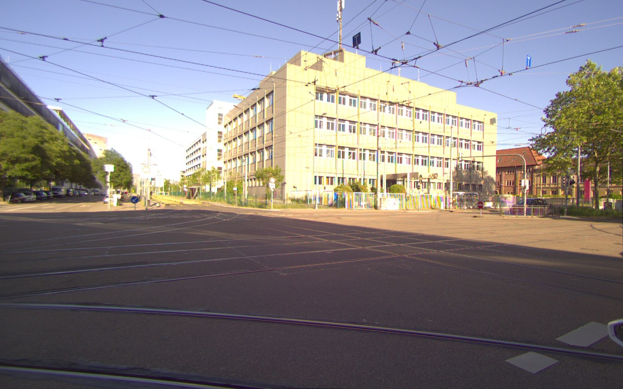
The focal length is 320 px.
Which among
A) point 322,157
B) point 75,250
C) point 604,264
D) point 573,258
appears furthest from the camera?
point 322,157

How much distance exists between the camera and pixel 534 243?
11056 mm

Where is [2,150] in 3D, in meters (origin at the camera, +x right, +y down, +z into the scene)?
(-34.11, -4.84, 34.97)

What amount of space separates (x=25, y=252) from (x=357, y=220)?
16.1m

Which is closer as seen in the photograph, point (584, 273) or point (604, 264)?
point (584, 273)

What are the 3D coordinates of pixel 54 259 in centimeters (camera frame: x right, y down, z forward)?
(-644, 149, 794)

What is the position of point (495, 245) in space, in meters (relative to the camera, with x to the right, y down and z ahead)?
(5.94, 1.52, 10.44)

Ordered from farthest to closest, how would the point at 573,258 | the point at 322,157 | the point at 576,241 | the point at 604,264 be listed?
the point at 322,157, the point at 576,241, the point at 573,258, the point at 604,264

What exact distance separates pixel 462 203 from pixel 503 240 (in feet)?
125

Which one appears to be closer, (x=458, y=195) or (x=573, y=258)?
(x=573, y=258)

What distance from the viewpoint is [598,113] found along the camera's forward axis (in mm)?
30412

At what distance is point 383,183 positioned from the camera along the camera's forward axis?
52263mm

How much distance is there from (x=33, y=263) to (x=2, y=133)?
134ft

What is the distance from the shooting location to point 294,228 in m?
15.5

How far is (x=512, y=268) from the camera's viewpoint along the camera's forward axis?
23.2ft

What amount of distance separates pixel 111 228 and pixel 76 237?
3.23m

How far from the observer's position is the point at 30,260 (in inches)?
302

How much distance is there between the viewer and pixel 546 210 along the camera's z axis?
101ft

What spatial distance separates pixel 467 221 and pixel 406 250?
42.8 feet

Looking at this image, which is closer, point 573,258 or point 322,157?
point 573,258

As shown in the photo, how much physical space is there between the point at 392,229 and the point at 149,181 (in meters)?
25.1

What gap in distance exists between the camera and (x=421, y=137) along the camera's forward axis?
67422mm

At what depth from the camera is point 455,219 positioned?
21566 mm
